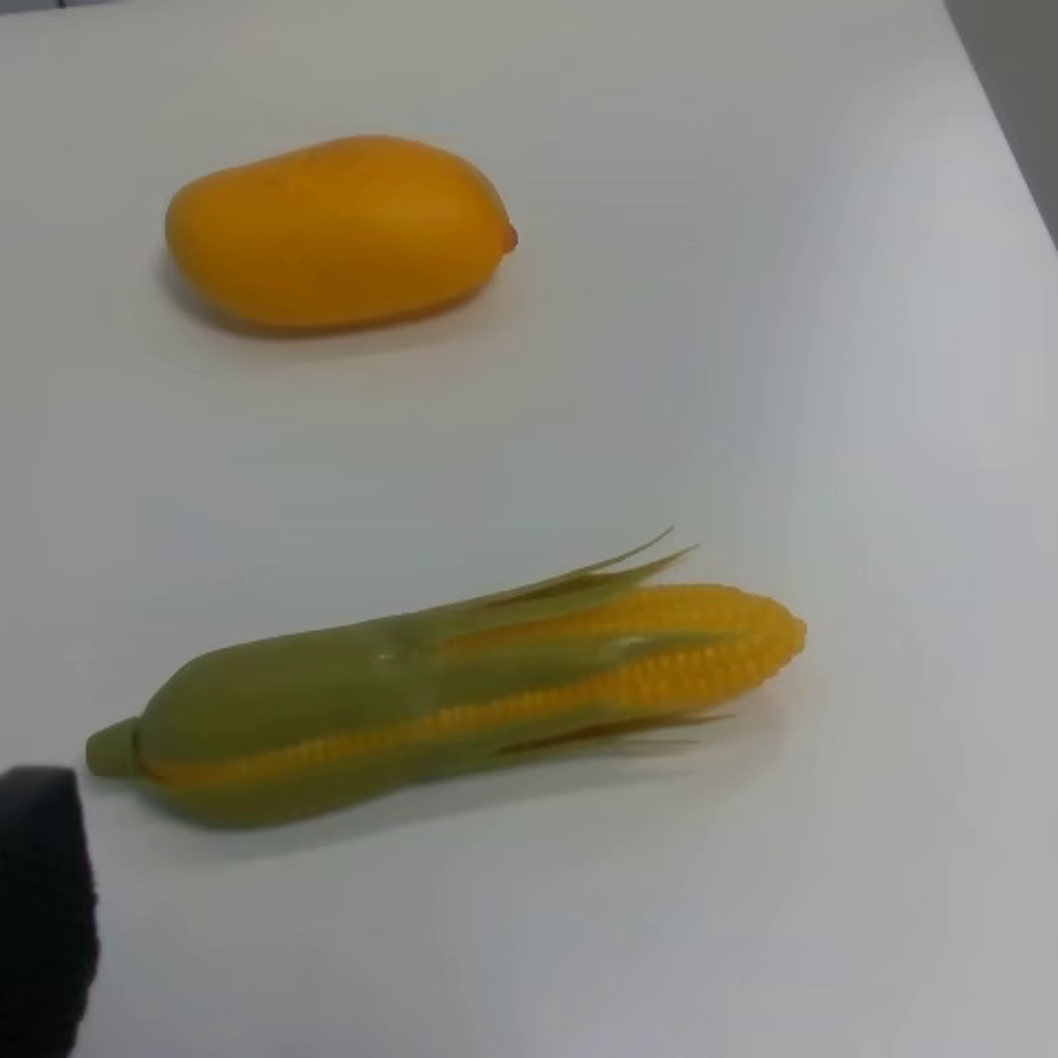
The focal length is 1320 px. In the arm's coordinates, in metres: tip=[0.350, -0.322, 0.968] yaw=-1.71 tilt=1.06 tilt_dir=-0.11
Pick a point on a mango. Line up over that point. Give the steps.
Mango: pixel (340, 230)
Going straight down, the gripper lands: below the image
Error right in the image ≈ -0.085 m
Error up in the image ≈ 0.307 m
Image right, in the arm's axes = (cos(yaw), sin(yaw)) = (cos(-1.71), sin(-1.71)) = (-0.139, -0.990)
Image up, in the arm's axes = (-sin(yaw), cos(yaw)) = (0.990, -0.139)
Move = error right × image right + error up × image up = -0.085 × (-0.139, -0.990) + 0.307 × (0.990, -0.139) = (0.316, 0.041) m
Target = tip + move = (0.350, -0.322) + (0.316, 0.041) = (0.666, -0.281) m
Distance to move = √(0.316² + 0.041²) = 0.319 m
Lined up already (within 0.02 m)? 0.319 ≥ 0.02, so no
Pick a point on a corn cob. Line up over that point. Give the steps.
Corn cob: pixel (450, 693)
Going straight down, the gripper lands: below the image
Error right in the image ≈ -0.045 m
Error up in the image ≈ 0.141 m
Image right, in the arm's axes = (cos(yaw), sin(yaw)) = (cos(-1.71), sin(-1.71)) = (-0.139, -0.990)
Image up, in the arm's axes = (-sin(yaw), cos(yaw)) = (0.990, -0.139)
Move = error right × image right + error up × image up = -0.045 × (-0.139, -0.990) + 0.141 × (0.990, -0.139) = (0.146, 0.025) m
Target = tip + move = (0.350, -0.322) + (0.146, 0.025) = (0.496, -0.297) m
Distance to move = √(0.146² + 0.025²) = 0.148 m
Lined up already (within 0.02 m)? 0.148 ≥ 0.02, so no
